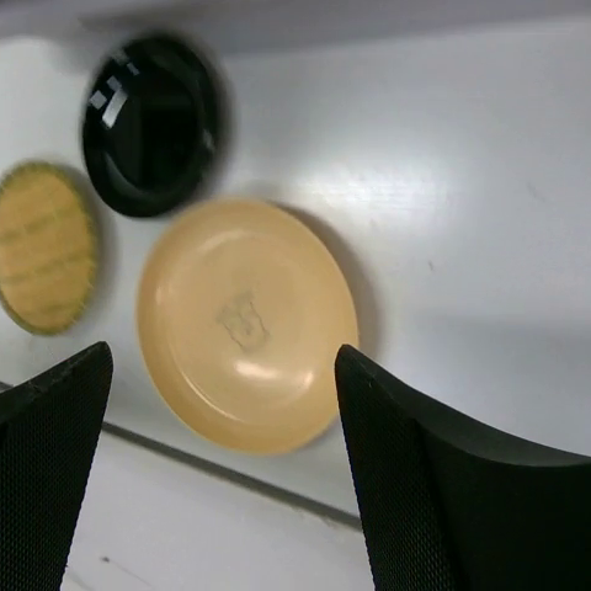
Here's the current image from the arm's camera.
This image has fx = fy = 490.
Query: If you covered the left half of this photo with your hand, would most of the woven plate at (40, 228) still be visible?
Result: no
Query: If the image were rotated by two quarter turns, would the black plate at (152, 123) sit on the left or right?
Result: right
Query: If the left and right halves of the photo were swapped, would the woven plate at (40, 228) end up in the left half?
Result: no
